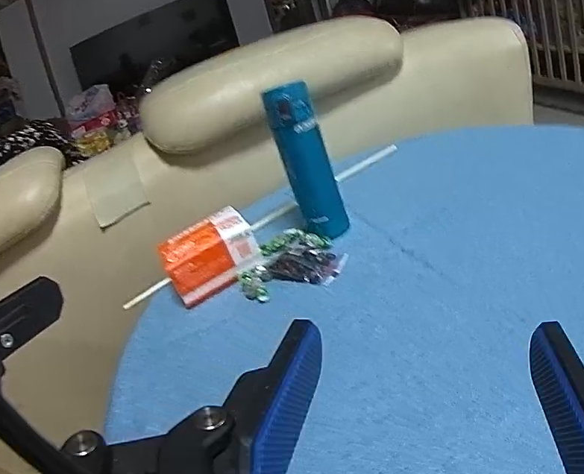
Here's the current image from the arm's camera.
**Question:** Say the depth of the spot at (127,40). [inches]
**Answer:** Its depth is about 151.1 in.

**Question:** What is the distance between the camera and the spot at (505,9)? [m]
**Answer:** Looks like 2.063 m.

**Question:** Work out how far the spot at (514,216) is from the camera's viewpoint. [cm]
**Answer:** Roughly 52.9 cm from the viewpoint.

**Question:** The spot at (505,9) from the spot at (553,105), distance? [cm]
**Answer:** Roughly 60.7 cm.

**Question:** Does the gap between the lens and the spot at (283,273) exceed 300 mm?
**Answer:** Yes

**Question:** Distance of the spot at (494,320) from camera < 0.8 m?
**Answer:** Yes

